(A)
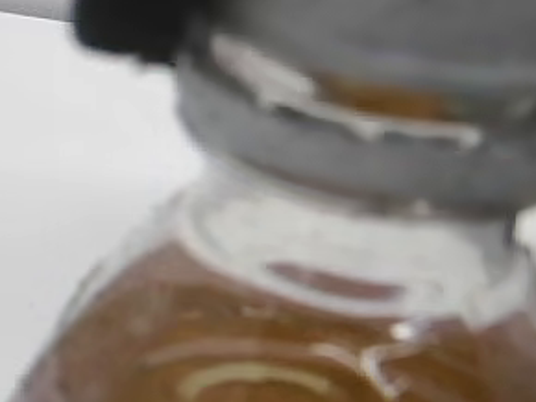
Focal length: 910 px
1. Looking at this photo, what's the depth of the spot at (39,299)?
~36.1 cm
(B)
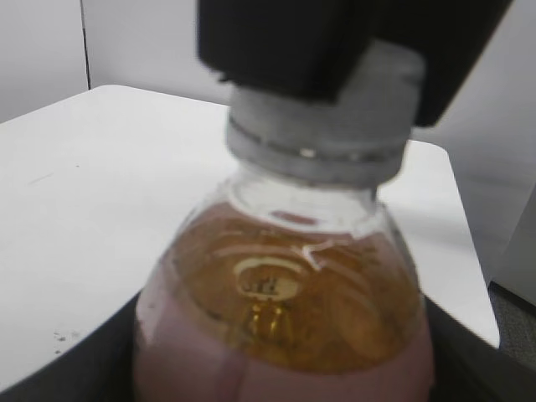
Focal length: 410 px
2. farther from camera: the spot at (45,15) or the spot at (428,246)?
The spot at (45,15)
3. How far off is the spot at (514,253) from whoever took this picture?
~107.0 cm
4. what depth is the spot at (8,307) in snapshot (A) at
~35.5 cm
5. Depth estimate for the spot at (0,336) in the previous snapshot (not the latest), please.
~33.8 cm
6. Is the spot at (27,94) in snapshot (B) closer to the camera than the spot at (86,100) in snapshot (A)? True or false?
False
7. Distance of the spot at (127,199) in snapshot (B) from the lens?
~39.1 cm
